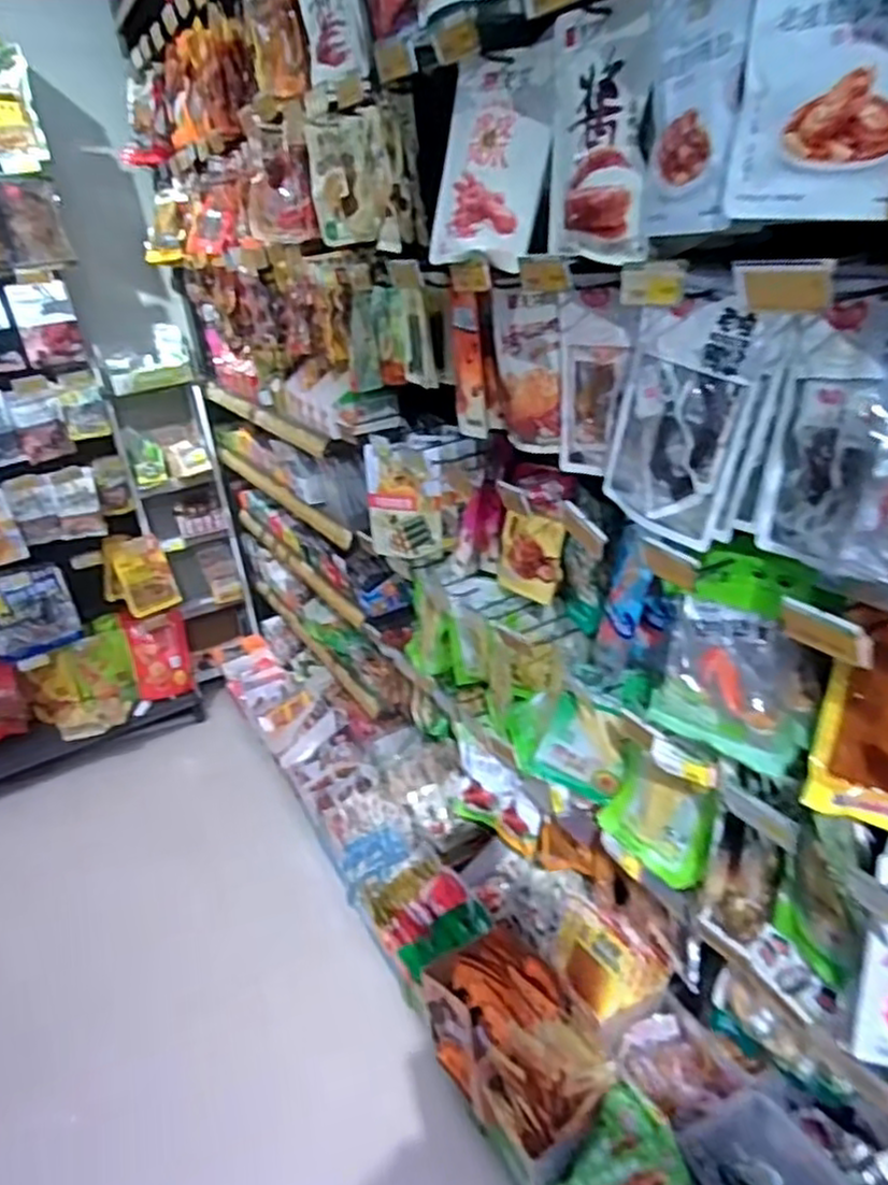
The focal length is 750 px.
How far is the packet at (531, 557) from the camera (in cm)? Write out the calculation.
Opposite edges: (539, 514), (525, 598)
Real size ≈ 15.1 cm
Size in pixels = √((539 - 525)² + (598 - 514)²) = 85 px
Distance = focal length × real size / size in pixels = 750 × 15.1 / 85 = 133.2 cm
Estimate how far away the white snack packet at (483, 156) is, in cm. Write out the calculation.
Opposite edges: (544, 40), (505, 272)
Real size ≈ 30.8 cm
Size in pixels = √((544 - 505)² + (272 - 40)²) = 235 px
Distance = focal length × real size / size in pixels = 750 × 30.8 / 235 = 98.3 cm
